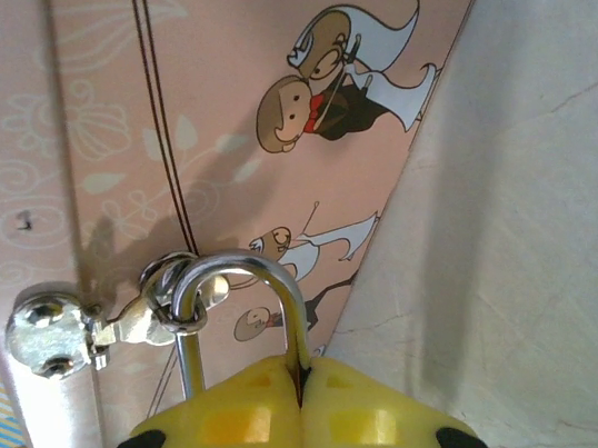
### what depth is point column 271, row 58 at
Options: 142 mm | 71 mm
71 mm

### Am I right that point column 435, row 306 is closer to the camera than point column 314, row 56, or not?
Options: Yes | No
No

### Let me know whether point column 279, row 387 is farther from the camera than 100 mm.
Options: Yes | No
No

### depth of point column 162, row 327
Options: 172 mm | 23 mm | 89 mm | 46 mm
89 mm

